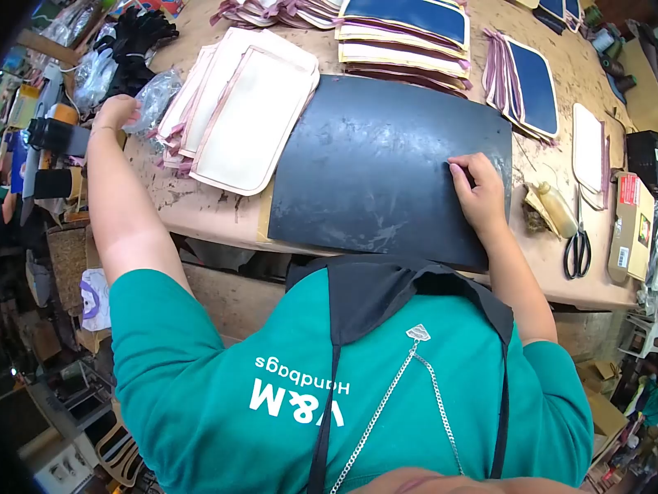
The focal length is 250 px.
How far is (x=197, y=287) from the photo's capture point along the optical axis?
0.656 m

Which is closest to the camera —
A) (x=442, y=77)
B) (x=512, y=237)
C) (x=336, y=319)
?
(x=336, y=319)

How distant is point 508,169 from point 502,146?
0.043m

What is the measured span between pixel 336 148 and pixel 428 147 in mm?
149

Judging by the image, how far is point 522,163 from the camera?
0.361 m

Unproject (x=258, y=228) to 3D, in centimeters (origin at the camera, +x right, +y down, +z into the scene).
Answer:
(-12.1, -3.1, 42.0)

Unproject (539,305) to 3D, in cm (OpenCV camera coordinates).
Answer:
(30.3, 8.7, 26.5)

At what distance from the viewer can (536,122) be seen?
0.320m

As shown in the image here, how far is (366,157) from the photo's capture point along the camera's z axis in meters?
0.375

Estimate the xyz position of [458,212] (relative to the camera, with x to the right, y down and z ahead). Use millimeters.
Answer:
(213, -57, 378)

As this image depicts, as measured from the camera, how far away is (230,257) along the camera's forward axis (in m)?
1.188

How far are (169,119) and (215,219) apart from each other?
0.218 m

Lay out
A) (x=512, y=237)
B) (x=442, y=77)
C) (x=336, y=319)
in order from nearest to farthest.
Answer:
1. (x=336, y=319)
2. (x=512, y=237)
3. (x=442, y=77)

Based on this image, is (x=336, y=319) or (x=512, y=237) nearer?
(x=336, y=319)

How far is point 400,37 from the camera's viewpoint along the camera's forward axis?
0.301 metres

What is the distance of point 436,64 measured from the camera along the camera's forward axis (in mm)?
316

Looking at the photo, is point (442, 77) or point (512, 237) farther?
point (442, 77)

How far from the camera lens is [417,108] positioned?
1.173 ft

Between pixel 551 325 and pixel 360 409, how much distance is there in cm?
31.8

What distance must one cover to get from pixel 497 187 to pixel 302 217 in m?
0.298

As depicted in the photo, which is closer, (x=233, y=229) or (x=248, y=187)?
(x=248, y=187)

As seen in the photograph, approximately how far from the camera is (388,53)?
13.00 inches

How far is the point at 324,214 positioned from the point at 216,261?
40.08 inches
